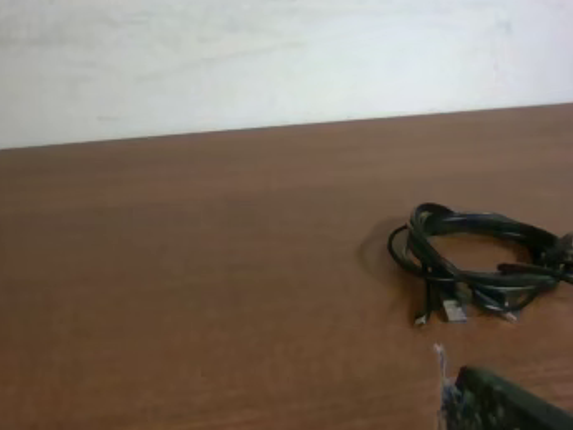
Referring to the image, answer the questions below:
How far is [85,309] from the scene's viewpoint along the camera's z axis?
358mm

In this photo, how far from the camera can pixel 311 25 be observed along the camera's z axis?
1.954ft

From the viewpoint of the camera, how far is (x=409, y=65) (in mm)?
648

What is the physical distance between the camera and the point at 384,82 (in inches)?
25.66

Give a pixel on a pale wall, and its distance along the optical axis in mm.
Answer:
[170,15], 554 mm

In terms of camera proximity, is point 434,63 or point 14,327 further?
point 434,63

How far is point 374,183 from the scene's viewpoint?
527mm

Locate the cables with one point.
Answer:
[484,254]

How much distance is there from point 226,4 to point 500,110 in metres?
0.361

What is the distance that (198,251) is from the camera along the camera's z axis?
1.384 feet

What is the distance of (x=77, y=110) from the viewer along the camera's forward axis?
582 millimetres

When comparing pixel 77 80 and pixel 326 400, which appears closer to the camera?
pixel 326 400

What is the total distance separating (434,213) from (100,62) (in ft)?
1.230

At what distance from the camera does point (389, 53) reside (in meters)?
0.635

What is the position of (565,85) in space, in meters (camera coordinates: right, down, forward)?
(0.336, -0.159, 0.709)

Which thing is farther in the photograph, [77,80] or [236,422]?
[77,80]

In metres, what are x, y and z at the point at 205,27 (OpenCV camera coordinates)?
(-0.088, -0.202, 0.569)

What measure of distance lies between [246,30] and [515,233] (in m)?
0.334

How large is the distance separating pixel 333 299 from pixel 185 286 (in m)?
0.104
